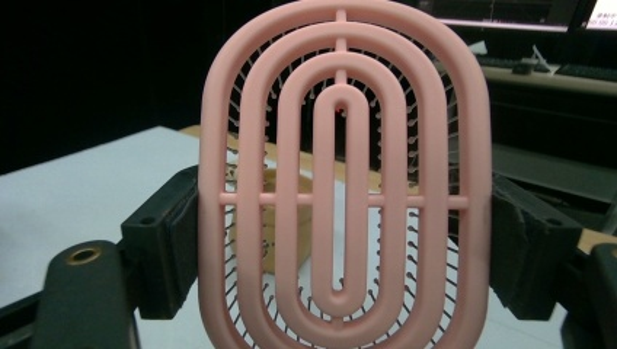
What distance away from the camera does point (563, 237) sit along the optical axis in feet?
0.213

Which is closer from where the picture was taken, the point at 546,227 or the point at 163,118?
the point at 546,227

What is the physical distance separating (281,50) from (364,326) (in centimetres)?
7.2

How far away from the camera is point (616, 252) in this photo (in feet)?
0.200

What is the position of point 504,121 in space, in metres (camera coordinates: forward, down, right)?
(1.435, -0.247, 0.902)

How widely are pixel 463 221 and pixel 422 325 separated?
2.6 cm

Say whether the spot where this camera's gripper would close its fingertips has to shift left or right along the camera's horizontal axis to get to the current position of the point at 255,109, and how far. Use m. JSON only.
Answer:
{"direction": "left", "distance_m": 0.021}

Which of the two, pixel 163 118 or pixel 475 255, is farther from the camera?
pixel 163 118

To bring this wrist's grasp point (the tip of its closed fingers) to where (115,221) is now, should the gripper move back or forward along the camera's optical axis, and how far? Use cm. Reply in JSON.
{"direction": "forward", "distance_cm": 23.7}

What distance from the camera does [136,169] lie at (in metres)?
0.463

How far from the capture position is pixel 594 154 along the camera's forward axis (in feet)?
4.248

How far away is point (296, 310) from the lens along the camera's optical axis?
0.259 ft

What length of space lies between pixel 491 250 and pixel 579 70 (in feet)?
4.775

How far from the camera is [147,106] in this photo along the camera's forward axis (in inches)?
51.36

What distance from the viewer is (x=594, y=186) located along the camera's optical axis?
4.336 feet

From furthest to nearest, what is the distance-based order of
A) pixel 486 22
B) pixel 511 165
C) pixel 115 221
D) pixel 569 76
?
pixel 511 165
pixel 486 22
pixel 569 76
pixel 115 221

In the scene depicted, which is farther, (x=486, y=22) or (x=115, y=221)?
(x=486, y=22)

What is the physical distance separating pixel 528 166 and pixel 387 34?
1.679 metres

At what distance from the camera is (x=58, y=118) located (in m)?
1.034

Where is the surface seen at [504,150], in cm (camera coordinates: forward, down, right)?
(146.9, -11.7, 92.3)

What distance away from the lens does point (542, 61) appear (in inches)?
47.59

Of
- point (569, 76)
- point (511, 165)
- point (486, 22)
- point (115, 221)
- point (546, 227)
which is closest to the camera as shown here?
point (546, 227)

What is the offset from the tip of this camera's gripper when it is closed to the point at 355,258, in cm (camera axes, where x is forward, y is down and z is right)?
(-3.7, 1.2, 0.3)

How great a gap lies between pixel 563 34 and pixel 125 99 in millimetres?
1746

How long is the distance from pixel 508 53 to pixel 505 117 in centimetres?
27.6

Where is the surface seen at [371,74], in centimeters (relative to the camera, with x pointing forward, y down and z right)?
(7.8, -2.5, 1.6)

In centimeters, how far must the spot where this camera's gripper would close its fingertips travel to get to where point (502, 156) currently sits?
164.6
